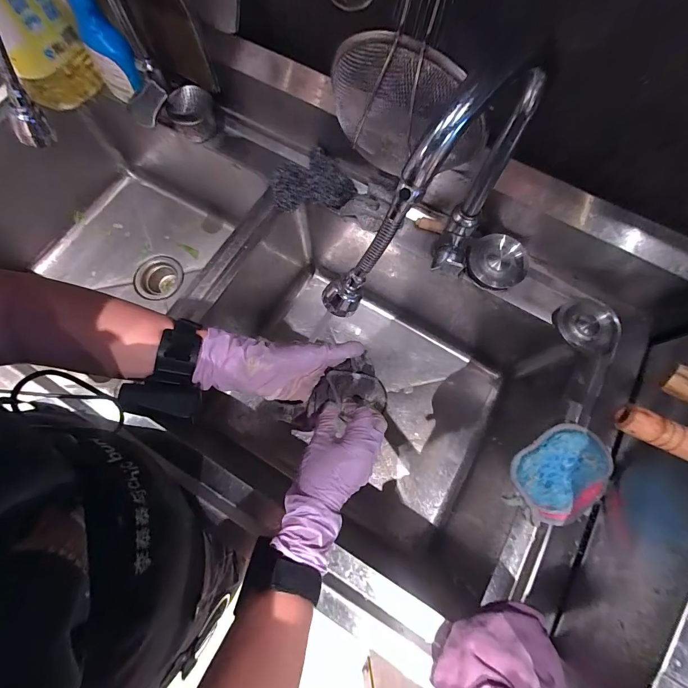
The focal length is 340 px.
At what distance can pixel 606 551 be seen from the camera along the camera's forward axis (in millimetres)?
386

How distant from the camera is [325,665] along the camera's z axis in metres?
1.026

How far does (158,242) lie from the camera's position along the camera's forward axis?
32.36 inches

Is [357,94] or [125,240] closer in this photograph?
[357,94]

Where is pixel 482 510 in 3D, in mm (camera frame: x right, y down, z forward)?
(215, 259, 527)

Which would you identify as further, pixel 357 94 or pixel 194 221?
pixel 194 221

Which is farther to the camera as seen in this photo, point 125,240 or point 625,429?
point 125,240

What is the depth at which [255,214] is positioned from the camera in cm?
54.8

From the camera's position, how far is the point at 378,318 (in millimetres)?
765

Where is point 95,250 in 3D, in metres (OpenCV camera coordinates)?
(-0.598, -0.225, 0.818)

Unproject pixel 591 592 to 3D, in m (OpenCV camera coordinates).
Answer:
(0.273, 0.275, 0.376)

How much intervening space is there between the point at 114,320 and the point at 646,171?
584 millimetres

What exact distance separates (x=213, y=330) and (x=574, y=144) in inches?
18.44

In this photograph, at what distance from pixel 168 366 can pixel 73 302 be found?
0.312ft

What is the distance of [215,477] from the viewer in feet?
1.426

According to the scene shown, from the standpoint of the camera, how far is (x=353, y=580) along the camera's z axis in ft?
1.323

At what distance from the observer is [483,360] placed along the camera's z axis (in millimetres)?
729

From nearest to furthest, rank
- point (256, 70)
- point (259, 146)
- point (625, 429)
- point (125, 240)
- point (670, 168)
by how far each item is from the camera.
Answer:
point (625, 429) → point (670, 168) → point (256, 70) → point (259, 146) → point (125, 240)

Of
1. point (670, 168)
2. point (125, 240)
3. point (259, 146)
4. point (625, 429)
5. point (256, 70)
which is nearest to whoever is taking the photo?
point (625, 429)

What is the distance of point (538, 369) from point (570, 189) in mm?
284

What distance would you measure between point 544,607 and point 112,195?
1145 millimetres

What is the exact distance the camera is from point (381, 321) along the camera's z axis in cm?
76.5

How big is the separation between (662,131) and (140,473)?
0.624 m
